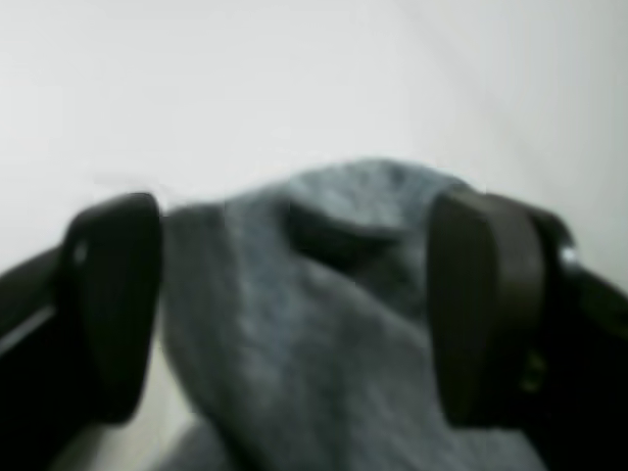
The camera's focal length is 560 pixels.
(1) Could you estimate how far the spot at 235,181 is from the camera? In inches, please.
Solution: Approximately 6.3 in.
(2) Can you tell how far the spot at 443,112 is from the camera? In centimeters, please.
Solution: Roughly 23.5 cm.
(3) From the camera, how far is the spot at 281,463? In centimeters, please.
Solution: Close to 13.7 cm.
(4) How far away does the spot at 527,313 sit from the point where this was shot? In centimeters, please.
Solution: Roughly 7.9 cm.
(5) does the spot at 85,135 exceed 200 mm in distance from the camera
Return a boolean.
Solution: False
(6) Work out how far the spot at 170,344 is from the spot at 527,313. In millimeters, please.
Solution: Somewhere around 83 mm.
